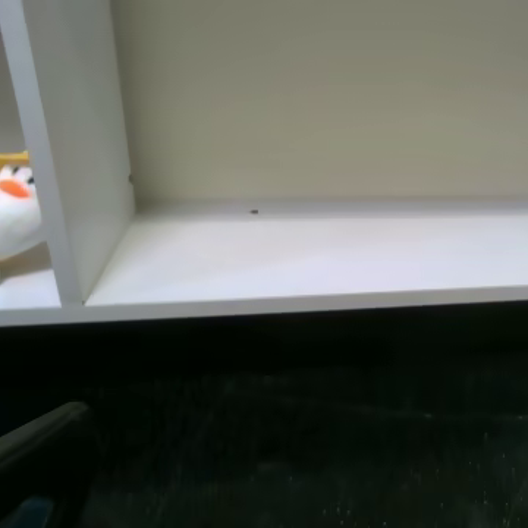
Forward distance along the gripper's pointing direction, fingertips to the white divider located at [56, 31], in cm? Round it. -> 23 cm
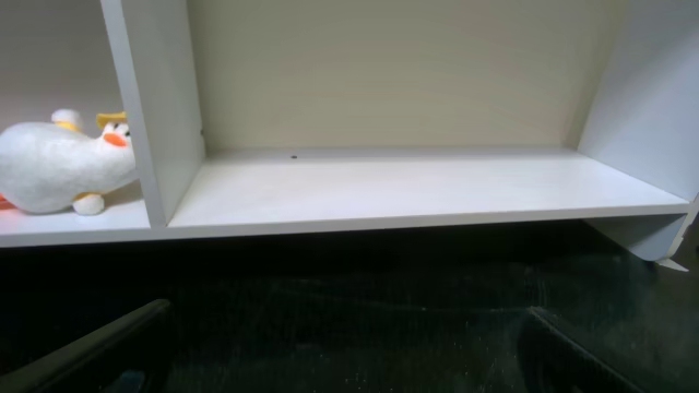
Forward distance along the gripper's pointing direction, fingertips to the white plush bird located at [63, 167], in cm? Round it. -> 18 cm
